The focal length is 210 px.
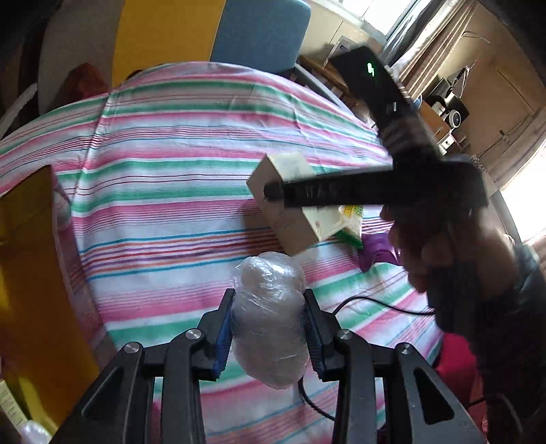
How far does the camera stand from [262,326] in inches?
3.87

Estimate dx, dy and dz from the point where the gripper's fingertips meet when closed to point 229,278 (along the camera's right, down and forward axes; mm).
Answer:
(-35, 2, 56)

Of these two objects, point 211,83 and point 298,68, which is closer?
point 211,83

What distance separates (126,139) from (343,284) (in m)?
0.334

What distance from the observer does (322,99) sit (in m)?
0.421

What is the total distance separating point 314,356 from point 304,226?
12.7cm

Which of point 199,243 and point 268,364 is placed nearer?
point 268,364

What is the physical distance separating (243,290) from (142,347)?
0.059 meters

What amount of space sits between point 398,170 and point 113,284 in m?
0.221

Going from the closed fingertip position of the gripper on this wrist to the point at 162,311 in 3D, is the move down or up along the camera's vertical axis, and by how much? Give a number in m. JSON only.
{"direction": "down", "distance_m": 0.025}

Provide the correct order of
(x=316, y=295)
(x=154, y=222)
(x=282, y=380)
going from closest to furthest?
(x=282, y=380) → (x=154, y=222) → (x=316, y=295)

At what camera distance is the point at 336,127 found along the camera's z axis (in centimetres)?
43.1

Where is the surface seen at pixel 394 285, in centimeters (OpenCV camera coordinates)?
(18.5, 6.9, 26.2)

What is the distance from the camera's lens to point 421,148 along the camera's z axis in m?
0.085

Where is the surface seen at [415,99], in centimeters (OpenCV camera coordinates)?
(113.9, -108.1, 105.2)

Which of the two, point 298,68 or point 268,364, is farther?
point 298,68

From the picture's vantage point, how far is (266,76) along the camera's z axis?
0.324 meters

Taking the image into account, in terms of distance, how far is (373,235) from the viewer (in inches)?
9.89

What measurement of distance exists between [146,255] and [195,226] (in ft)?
0.184

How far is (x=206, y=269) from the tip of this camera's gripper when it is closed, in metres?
0.076

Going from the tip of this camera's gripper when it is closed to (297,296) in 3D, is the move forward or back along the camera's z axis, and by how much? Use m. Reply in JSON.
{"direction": "back", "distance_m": 0.024}

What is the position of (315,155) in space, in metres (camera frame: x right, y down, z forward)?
(0.082, -0.143, 0.337)

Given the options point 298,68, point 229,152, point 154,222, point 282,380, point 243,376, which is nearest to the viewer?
point 282,380

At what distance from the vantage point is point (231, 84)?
0.960ft

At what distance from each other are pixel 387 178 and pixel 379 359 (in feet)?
0.295

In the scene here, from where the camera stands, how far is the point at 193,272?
175mm

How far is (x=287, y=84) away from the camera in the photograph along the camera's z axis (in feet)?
1.162
